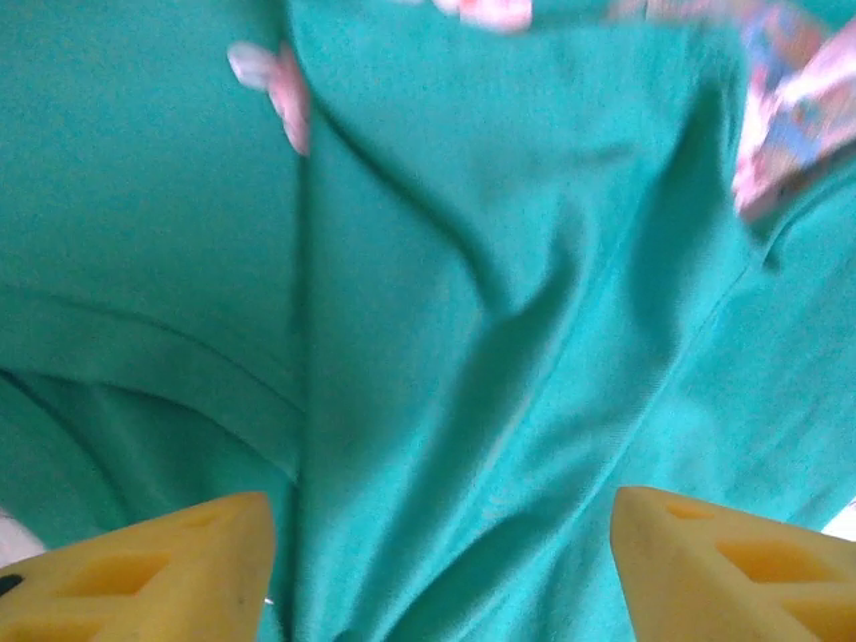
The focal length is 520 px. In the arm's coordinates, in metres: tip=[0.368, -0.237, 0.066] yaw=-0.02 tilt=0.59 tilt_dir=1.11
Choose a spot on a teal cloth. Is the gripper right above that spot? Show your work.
Teal cloth: pixel (486, 314)
Where the gripper would land: (395, 466)
Gap right in the image ≈ 0.025 m
Gap up in the image ≈ 0.040 m
Image right, in the arm's axes = (cos(yaw), sin(yaw)) = (cos(-0.02), sin(-0.02)) = (1.000, -0.020)
Image up, in the arm's axes = (-sin(yaw), cos(yaw)) = (0.020, 1.000)
Move = gap right × image right + gap up × image up = 0.025 × (1.000, -0.020) + 0.040 × (0.020, 1.000) = (0.026, 0.040) m
Target = tip + move = (0.368, -0.237) + (0.026, 0.040) = (0.394, -0.197) m
Length of the move = √(0.026² + 0.040²) = 0.048 m
Lined up (within 0.02 m)? 0.048 ≥ 0.02, so no
